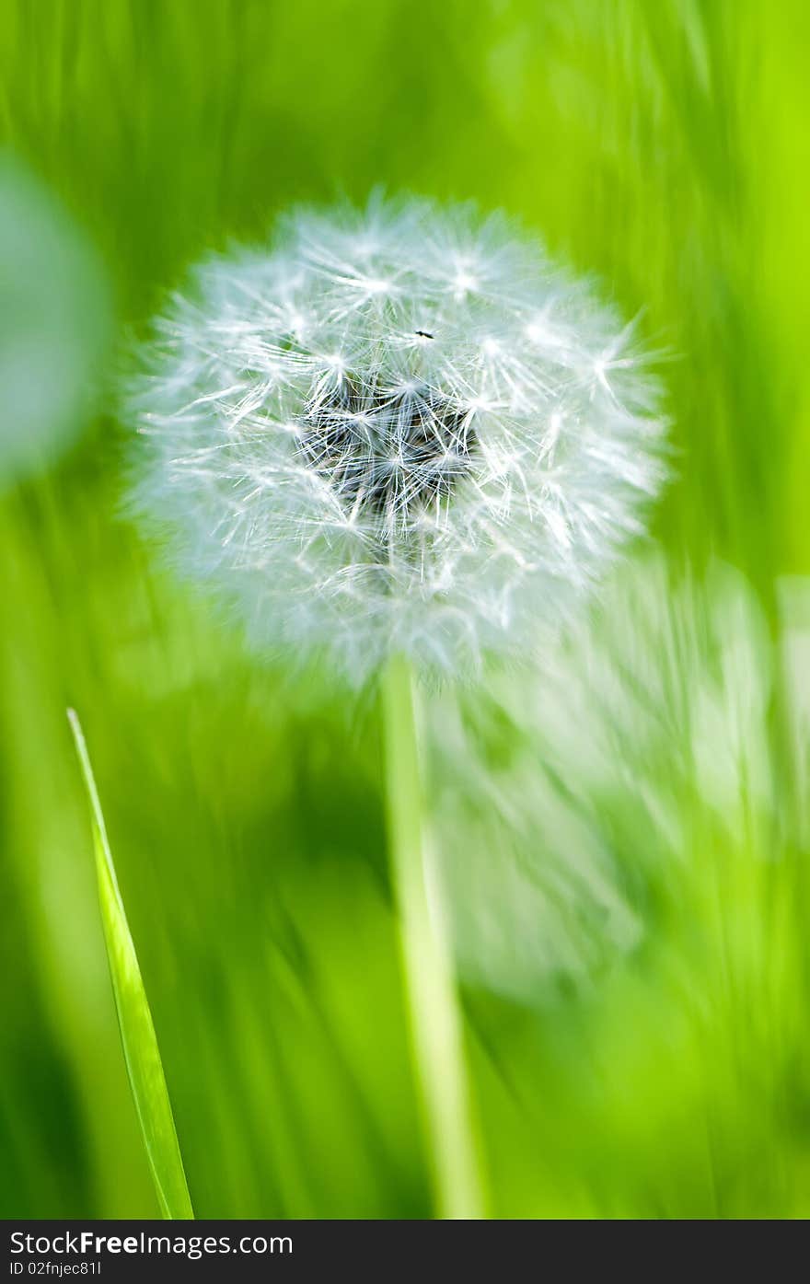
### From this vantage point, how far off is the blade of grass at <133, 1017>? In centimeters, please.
about 10.3 cm

